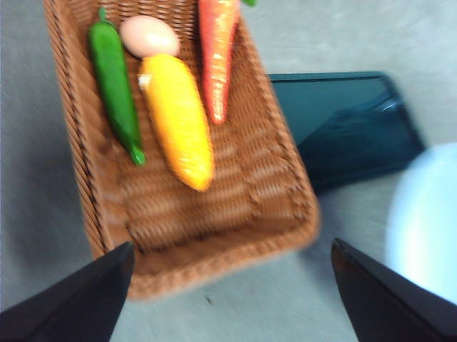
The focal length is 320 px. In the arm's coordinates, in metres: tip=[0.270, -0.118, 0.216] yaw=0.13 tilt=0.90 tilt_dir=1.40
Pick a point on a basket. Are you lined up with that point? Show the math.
Basket: at (286, 214)
Spot straight below the gripper: (170, 294)
Offset right in the picture ≈ 0.110 m
Offset up in the picture ≈ 0.079 m
Picture right, in the arm's axes = (cos(yaw), sin(yaw)) = (cos(0.13), sin(0.13)) = (0.992, 0.130)
Picture up, in the arm's axes = (-sin(yaw), cos(yaw)) = (-0.130, 0.992)
Move = offset right · picture right + offset up · picture up = 0.110 · (0.992, 0.130) + 0.079 · (-0.130, 0.992) = (0.099, 0.093) m
New position = tip + move = (0.270, -0.118) + (0.099, 0.093) = (0.369, -0.025) m
Length of the move = √(0.099² + 0.093²) = 0.136 m
Lined up (within 0.02 m)? 0.136 ≥ 0.02, so no
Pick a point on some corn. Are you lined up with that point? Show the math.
Corn: at (178, 121)
Spot straight below the gripper: (170, 294)
Offset right in the picture ≈ -0.007 m (as if seen from straight overhead; perspective puts the point's pixel right of the landing spot)
Offset up in the picture ≈ 0.148 m
Picture right, in the arm's axes = (cos(yaw), sin(yaw)) = (cos(0.13), sin(0.13)) = (0.992, 0.130)
Picture up, in the arm's axes = (-sin(yaw), cos(yaw)) = (-0.130, 0.992)
Move = offset right · picture right + offset up · picture up = -0.007 · (0.992, 0.130) + 0.148 · (-0.130, 0.992) = (-0.026, 0.146) m
New position = tip + move = (0.270, -0.118) + (-0.026, 0.146) = (0.244, 0.028) m
Length of the move = √((-0.026)² + 0.146²) = 0.148 m
Lined up (within 0.02 m)? 0.148 ≥ 0.02, so no
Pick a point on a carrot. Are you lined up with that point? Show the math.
Carrot: at (216, 58)
Spot straight below the gripper: (170, 294)
Offset right in the picture ≈ 0.027 m
Offset up in the picture ≈ 0.238 m
Picture right, in the arm's axes = (cos(yaw), sin(yaw)) = (cos(0.13), sin(0.13)) = (0.992, 0.130)
Picture up, in the arm's axes = (-sin(yaw), cos(yaw)) = (-0.130, 0.992)
Move = offset right · picture right + offset up · picture up = 0.027 · (0.992, 0.130) + 0.238 · (-0.130, 0.992) = (-0.004, 0.240) m
New position = tip + move = (0.270, -0.118) + (-0.004, 0.240) = (0.266, 0.122) m
Length of the move = √((-0.004)² + 0.240²) = 0.240 m
Lined up (within 0.02 m)? 0.240 ≥ 0.02, so no
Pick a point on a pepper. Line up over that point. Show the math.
Pepper: at (113, 85)
Spot straight below the gripper: (170, 294)
Offset right in the picture ≈ -0.068 m
Offset up in the picture ≈ 0.182 m
Picture right, in the arm's axes = (cos(yaw), sin(yaw)) = (cos(0.13), sin(0.13)) = (0.992, 0.130)
Picture up, in the arm's axes = (-sin(yaw), cos(yaw)) = (-0.130, 0.992)
Move = offset right · picture right + offset up · picture up = -0.068 · (0.992, 0.130) + 0.182 · (-0.130, 0.992) = (-0.091, 0.172) m
New position = tip + move = (0.270, -0.118) + (-0.091, 0.172) = (0.179, 0.054) m
Length of the move = √((-0.091)² + 0.172²) = 0.195 m
Lined up before moving (within 0.02 m)? 0.195 ≥ 0.02, so no
